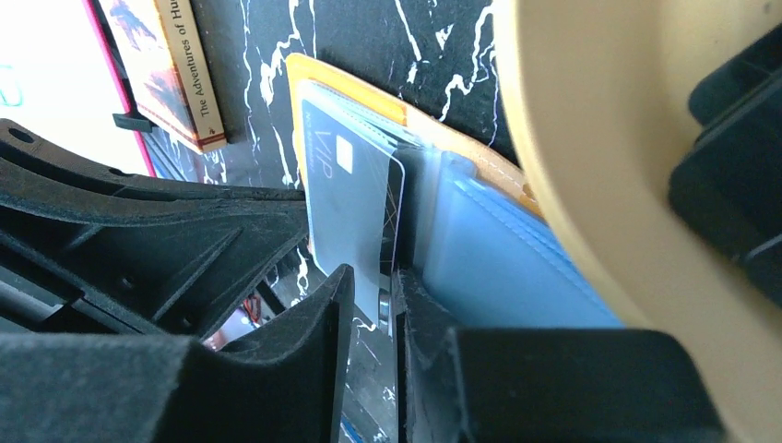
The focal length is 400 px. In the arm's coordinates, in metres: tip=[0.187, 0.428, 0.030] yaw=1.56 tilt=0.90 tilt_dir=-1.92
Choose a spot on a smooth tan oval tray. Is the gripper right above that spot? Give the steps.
Smooth tan oval tray: at (604, 62)
Going straight down, the gripper lands at: (375, 270)
Error right in the picture: about 0.068 m
Error up in the picture: about 0.089 m
Picture right, in the arm's axes = (cos(yaw), sin(yaw)) = (cos(1.56), sin(1.56)) = (0.011, 1.000)
Picture up, in the arm's axes = (-sin(yaw), cos(yaw)) = (-1.000, 0.011)
Move = error right * picture right + error up * picture up = 0.068 * (0.011, 1.000) + 0.089 * (-1.000, 0.011) = (-0.088, 0.069) m
Goal = tip + move = (0.187, 0.428) + (-0.088, 0.069) = (0.099, 0.497) m
Length of the move = sqrt((-0.088)^2 + 0.069^2) = 0.112 m
Lined up (within 0.02 m)? 0.112 >= 0.02, so no
